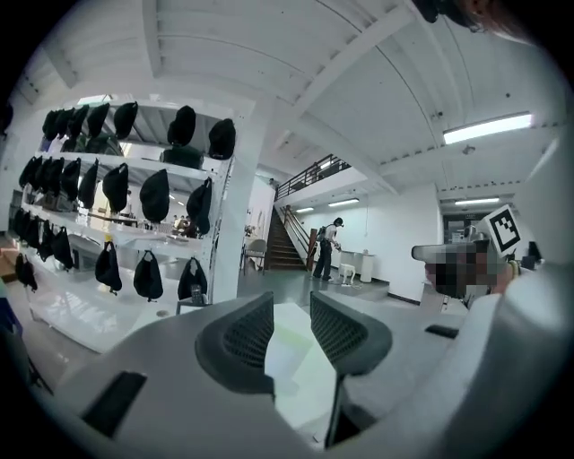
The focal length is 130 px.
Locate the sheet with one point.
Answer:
(289, 354)

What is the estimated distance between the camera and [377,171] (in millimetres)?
2283

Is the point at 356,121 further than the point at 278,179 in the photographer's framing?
No

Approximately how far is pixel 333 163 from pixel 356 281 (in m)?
3.375

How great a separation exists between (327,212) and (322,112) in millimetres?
3944

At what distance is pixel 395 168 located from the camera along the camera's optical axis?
6.654 ft

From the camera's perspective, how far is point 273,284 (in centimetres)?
235.7

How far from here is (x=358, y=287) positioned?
2.644 metres

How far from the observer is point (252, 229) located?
379.5 cm

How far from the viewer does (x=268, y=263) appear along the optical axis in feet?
10.513

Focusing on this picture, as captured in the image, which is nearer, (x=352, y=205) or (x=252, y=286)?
(x=252, y=286)

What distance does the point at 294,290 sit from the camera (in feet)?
7.308

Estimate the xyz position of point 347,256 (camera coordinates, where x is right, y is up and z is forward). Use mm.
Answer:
(1700, -847, 3717)

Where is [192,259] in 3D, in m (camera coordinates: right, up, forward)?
(-0.491, -0.161, 0.593)

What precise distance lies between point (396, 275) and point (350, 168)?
2.892 m

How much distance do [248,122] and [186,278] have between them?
1.469 meters

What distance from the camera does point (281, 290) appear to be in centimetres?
211.8

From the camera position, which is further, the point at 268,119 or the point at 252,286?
the point at 252,286
